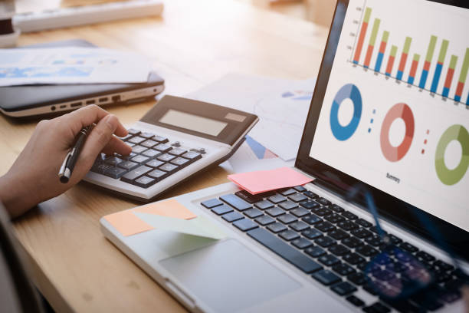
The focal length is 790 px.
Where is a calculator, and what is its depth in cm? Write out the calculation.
Location: (172, 147)
Opposite edges: (87, 181), (254, 115)
Span in the image = √((254 - 87)² + (181 - 115)²) = 180 px
Physical span ≈ 18.8 cm
Distance = focal length × physical span / span in the image = 790 × 18.8 / 180 = 82.5 cm
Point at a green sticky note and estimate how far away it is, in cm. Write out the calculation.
Location: (184, 225)
Opposite edges: (133, 213), (225, 234)
Span in the image = √((225 - 133)² + (234 - 213)²) = 94 px
Physical span ≈ 8.1 cm
Distance = focal length × physical span / span in the image = 790 × 8.1 / 94 = 68.1 cm
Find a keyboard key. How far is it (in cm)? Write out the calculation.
Location: (284, 250)
Opposite edges: (250, 230), (317, 270)
Span in the image = √((317 - 250)² + (270 - 230)²) = 78 px
Physical span ≈ 6.6 cm
Distance = focal length × physical span / span in the image = 790 × 6.6 / 78 = 66.8 cm
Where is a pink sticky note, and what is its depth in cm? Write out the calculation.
Location: (269, 179)
Opposite edges: (228, 179), (312, 179)
Span in the image = 312 - 228 = 84 px
Physical span ≈ 8.2 cm
Distance = focal length × physical span / span in the image = 790 × 8.2 / 84 = 77.1 cm
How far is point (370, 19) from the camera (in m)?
0.745
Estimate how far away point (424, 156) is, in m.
0.695
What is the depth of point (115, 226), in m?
0.702
